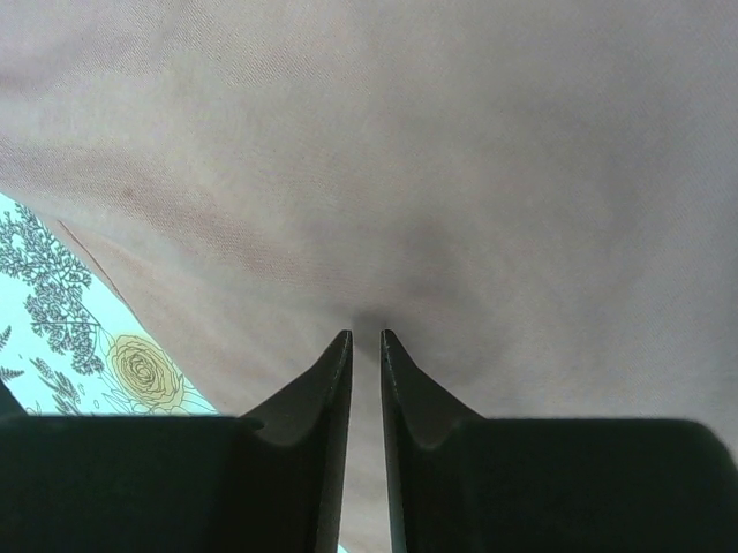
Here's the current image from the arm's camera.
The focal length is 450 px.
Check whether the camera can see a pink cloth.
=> yes
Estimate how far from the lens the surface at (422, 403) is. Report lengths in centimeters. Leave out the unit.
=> 8.6
